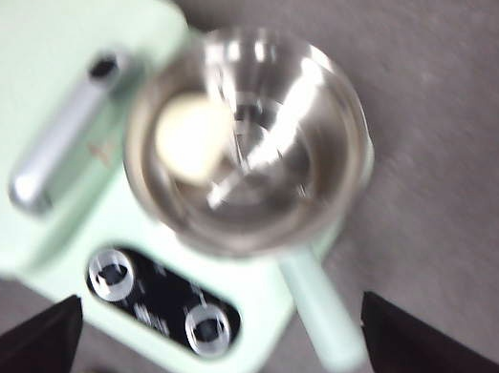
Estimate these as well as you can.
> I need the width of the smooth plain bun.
0.049 m
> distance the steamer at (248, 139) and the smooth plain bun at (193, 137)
0.044 m
